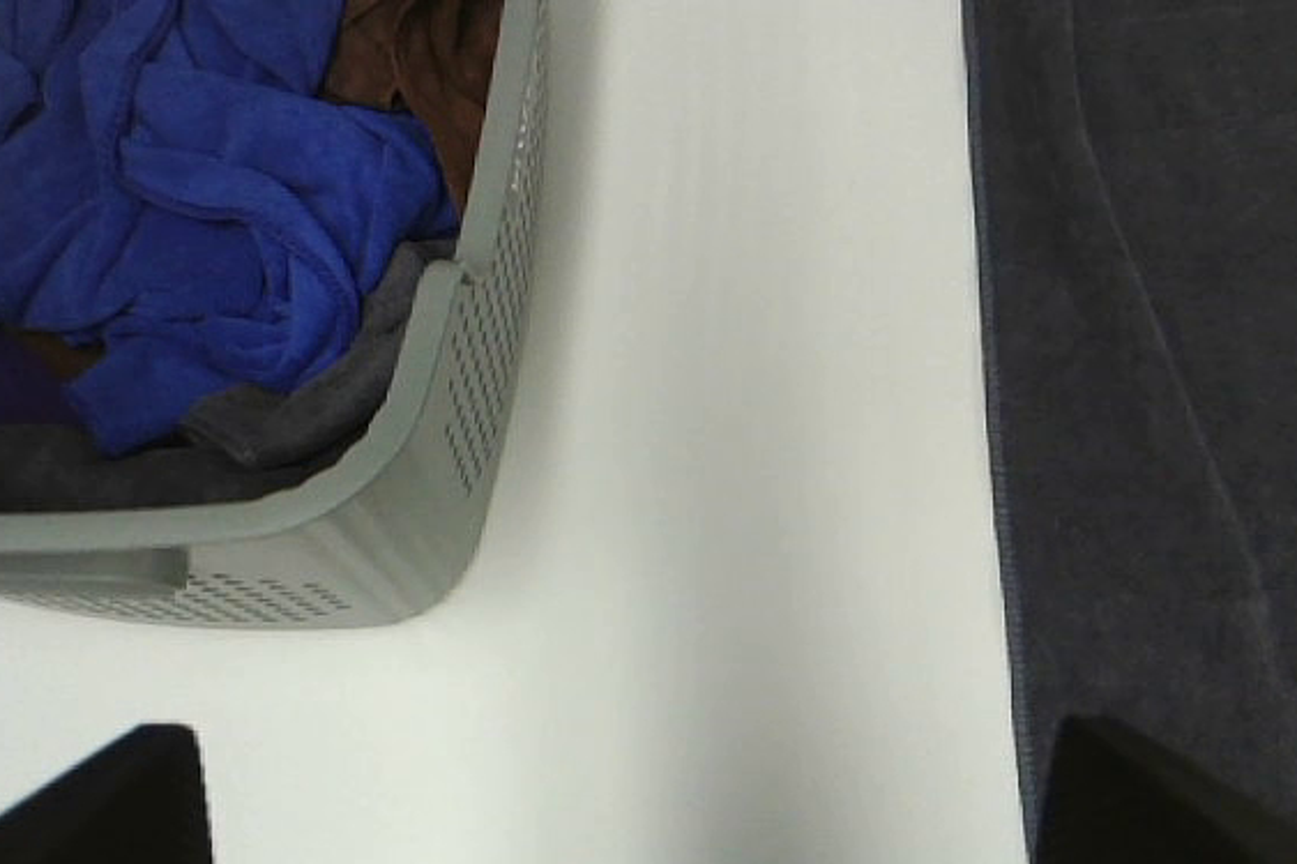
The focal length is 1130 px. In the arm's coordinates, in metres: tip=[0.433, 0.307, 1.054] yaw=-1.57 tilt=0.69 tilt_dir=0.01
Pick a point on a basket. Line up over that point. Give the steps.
Basket: pixel (367, 542)
Spot straight below the gripper: (616, 861)
Gap right in the image ≈ -0.068 m
Gap up in the image ≈ 0.078 m
Image right, in the arm's axes = (cos(yaw), sin(yaw)) = (cos(-1.57), sin(-1.57)) = (0.001, -1.000)
Image up, in the arm's axes = (-sin(yaw), cos(yaw)) = (1.000, 0.001)
Move = gap right × image right + gap up × image up = -0.068 × (0.001, -1.000) + 0.078 × (1.000, 0.001) = (0.078, 0.068) m
New position = tip + move = (0.433, 0.307) + (0.078, 0.068) = (0.511, 0.375) m
Distance to move = √(0.078² + 0.068²) = 0.103 m
Lined up before moving (within 0.02 m)? 0.103 ≥ 0.02, so no
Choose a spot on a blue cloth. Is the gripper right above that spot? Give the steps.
Blue cloth: pixel (127, 173)
Spot straight below the gripper: (616, 861)
Gap right in the image ≈ -0.190 m
Gap up in the image ≈ 0.249 m
Image right, in the arm's axes = (cos(yaw), sin(yaw)) = (cos(-1.57), sin(-1.57)) = (0.001, -1.000)
Image up, in the arm's axes = (-sin(yaw), cos(yaw)) = (1.000, 0.001)
Move = gap right × image right + gap up × image up = -0.190 × (0.001, -1.000) + 0.249 × (1.000, 0.001) = (0.249, 0.190) m
New position = tip + move = (0.433, 0.307) + (0.249, 0.190) = (0.682, 0.497) m
Distance to move = √(0.249² + 0.190²) = 0.313 m
Lined up (within 0.02 m)? 0.313 ≥ 0.02, so no
